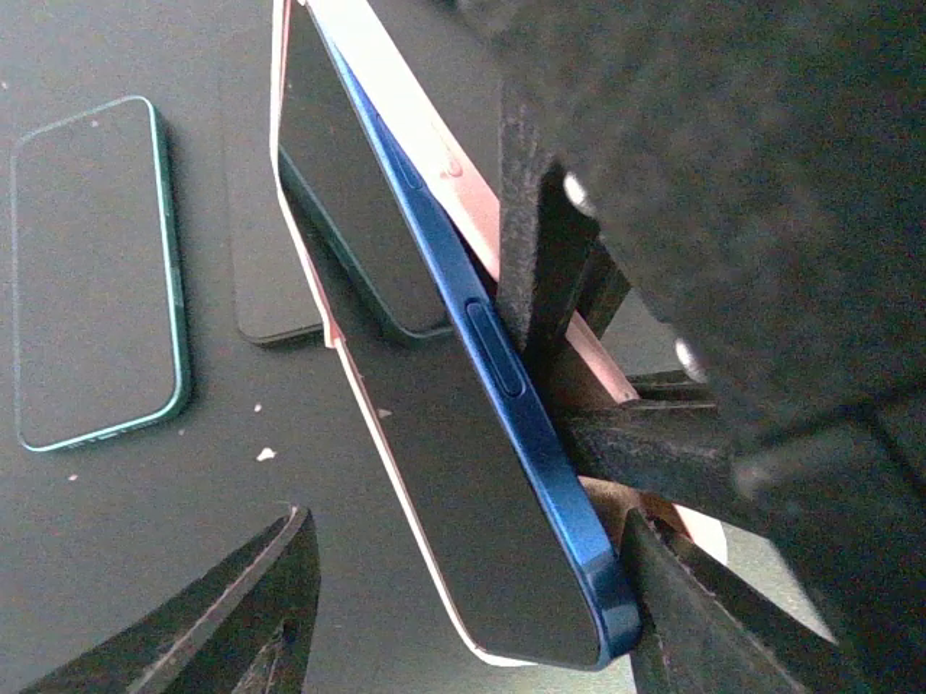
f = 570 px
Operator: Dragging both straight at the camera, does the dark phone seen at (102, 367) reach it after the blue phone seen at (609, 632)?
Robot: yes
Operator: In the camera view, does sliding the blue phone seen at (609, 632) away from the dark phone seen at (102, 367) mean moving it left or right?
Robot: right
Operator: If I crop the image to keep only what lies left of the gripper, will the dark phone seen at (102, 367) still be in the crop?
Robot: yes
Operator: In a camera coordinate system whose z axis points into the scene, would the blue phone seen at (609, 632) sit at a lower z than the dark phone seen at (102, 367)?
Robot: yes
